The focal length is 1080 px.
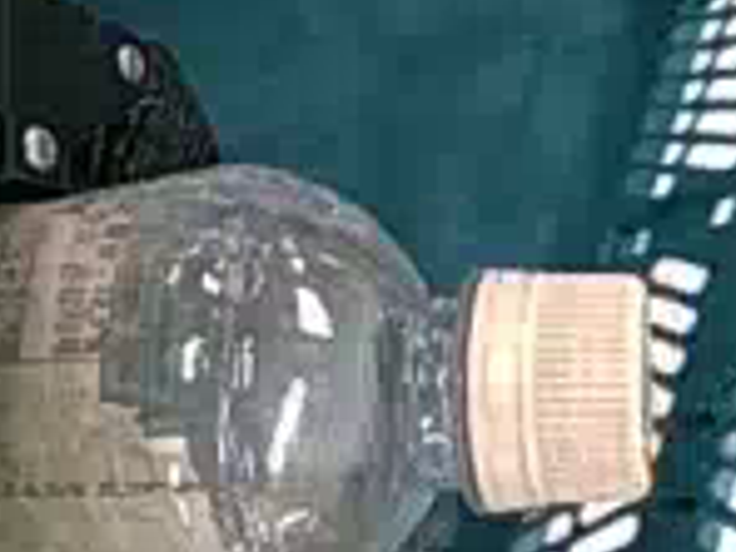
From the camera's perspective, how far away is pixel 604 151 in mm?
414

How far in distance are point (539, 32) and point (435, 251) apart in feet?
0.317

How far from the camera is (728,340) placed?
0.292 meters

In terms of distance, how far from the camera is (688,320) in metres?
0.315

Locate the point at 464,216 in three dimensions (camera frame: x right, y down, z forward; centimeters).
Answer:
(3.5, -2.1, 39.0)

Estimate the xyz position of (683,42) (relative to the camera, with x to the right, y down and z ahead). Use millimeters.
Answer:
(119, -89, 405)

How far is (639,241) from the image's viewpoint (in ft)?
1.262

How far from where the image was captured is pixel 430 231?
1.263 ft

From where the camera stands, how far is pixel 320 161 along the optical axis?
1.232ft

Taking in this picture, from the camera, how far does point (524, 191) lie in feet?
1.315

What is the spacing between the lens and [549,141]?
40.7 cm

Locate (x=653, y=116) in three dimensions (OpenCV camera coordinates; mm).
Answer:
(108, -61, 404)

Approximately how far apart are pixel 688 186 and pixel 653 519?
0.122 meters

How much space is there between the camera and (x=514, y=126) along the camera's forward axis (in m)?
0.403
